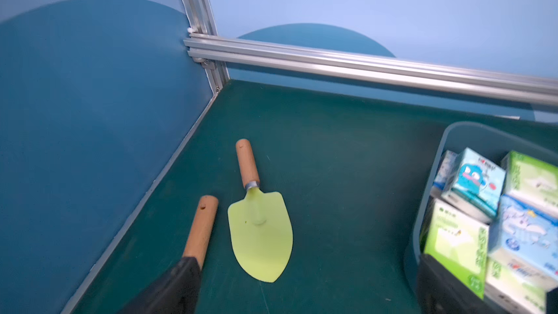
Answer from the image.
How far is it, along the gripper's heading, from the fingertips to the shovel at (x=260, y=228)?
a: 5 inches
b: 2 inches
a
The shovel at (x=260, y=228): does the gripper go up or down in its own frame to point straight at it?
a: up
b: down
b
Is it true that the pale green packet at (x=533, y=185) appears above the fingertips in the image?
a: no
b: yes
b
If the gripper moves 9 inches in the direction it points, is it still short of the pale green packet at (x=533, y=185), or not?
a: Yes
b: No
b
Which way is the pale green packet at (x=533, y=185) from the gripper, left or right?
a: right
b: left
a
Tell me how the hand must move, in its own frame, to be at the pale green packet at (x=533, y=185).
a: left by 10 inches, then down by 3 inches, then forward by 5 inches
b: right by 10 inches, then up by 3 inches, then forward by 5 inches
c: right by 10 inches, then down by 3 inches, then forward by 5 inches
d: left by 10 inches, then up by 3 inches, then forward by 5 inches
c
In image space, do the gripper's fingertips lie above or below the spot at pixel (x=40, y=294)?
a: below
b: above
b
